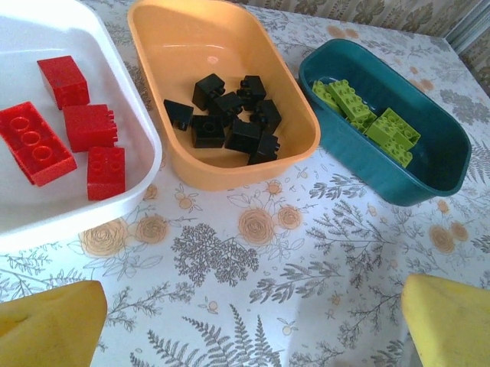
- Is the right half of the image free of the teal tray located at [460, 146]?
- No.
- Starting at the middle of the photo, does the path to the teal tray located at [460, 146] head towards or away from the right border?
- Towards.
